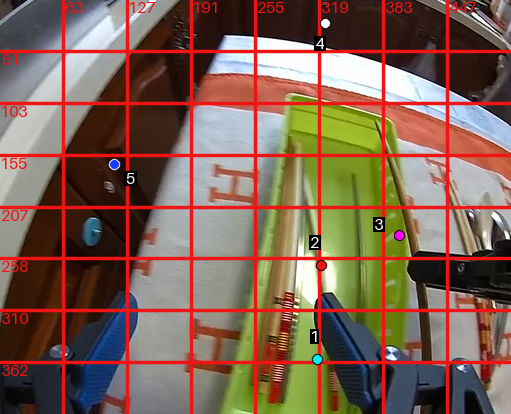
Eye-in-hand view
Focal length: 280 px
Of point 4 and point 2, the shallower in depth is point 2.
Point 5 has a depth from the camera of 351 mm.
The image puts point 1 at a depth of 194 mm.
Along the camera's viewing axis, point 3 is 211 mm out.
